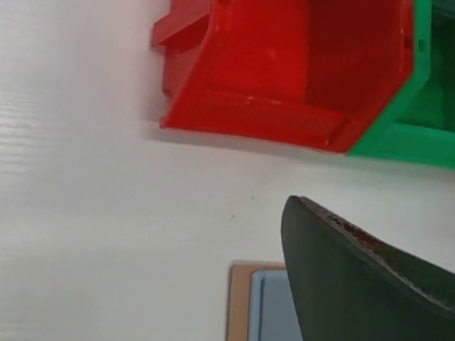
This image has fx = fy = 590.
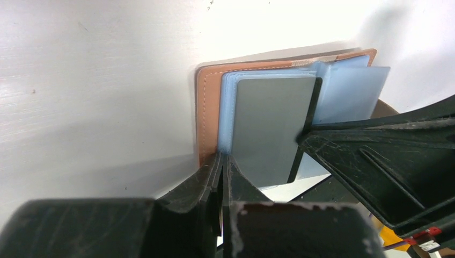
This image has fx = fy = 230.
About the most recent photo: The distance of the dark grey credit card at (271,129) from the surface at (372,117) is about 111 mm.
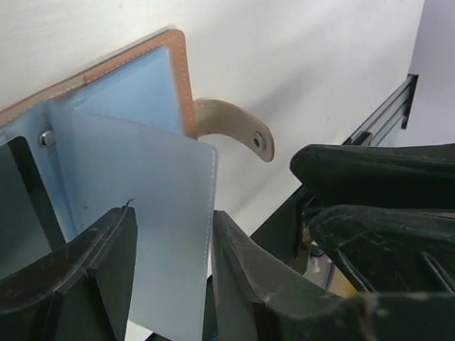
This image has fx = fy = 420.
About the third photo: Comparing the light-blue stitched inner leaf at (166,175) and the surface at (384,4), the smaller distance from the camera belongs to the light-blue stitched inner leaf at (166,175).
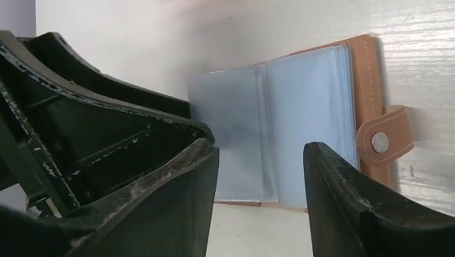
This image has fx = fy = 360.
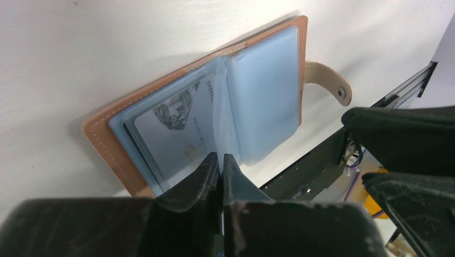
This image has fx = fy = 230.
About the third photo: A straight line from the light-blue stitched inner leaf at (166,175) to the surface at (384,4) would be 391 mm long.
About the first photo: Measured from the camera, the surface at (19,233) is 290 mm away.
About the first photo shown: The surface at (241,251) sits 358 mm from the camera.
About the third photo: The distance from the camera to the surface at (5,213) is 140 mm.
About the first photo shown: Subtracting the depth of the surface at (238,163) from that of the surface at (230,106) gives -51 mm.
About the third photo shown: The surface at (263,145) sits 210 mm from the camera.
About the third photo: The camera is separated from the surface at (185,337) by 177 mm.
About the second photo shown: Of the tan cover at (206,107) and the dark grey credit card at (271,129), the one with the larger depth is the dark grey credit card.
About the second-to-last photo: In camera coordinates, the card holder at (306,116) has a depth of 224 mm.
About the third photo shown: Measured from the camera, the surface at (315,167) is 175 mm away.
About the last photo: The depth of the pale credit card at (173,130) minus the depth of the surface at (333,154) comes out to -229 mm.
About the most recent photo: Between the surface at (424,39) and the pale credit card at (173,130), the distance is 496 mm.
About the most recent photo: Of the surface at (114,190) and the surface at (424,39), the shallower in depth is the surface at (114,190).
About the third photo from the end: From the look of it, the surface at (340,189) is 181 mm from the camera.
